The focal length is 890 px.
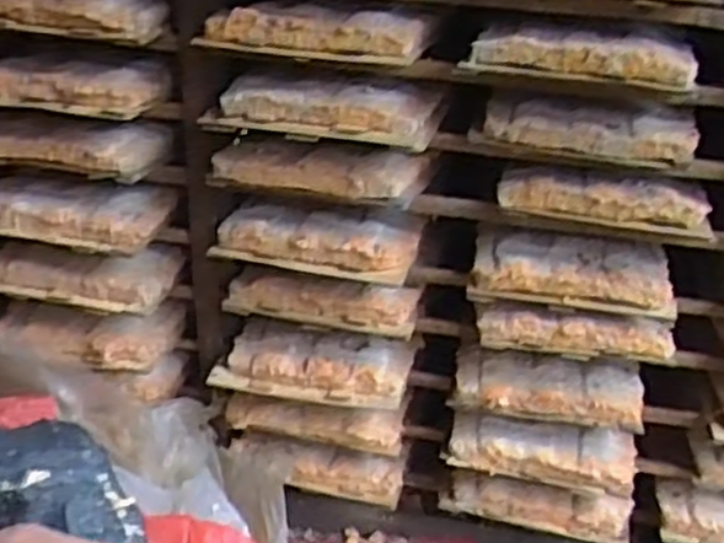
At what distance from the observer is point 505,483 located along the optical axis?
106.6 cm

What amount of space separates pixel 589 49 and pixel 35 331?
719mm

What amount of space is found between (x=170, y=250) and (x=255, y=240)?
0.457ft

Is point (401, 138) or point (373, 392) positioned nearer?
point (401, 138)

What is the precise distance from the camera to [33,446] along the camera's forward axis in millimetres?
922

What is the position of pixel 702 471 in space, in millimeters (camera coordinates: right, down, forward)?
(404, 237, 1052)

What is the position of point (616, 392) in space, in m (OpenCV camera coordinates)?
(0.293, 0.139, 1.020)

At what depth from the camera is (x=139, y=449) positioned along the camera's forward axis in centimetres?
104.3

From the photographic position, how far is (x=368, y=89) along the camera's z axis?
941mm

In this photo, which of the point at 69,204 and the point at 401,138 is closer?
the point at 401,138

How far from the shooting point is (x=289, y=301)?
101.4cm

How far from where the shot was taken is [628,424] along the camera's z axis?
99.2 centimetres

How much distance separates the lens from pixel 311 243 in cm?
97.1

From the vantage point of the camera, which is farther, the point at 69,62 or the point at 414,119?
the point at 69,62

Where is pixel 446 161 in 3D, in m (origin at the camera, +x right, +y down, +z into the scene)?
(0.105, -0.137, 1.106)

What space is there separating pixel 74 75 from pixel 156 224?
0.186 metres

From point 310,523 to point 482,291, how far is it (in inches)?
17.01

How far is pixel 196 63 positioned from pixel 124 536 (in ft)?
1.657

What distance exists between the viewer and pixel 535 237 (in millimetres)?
1034

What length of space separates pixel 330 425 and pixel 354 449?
4.1 centimetres

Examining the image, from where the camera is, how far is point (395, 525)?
1.171 metres
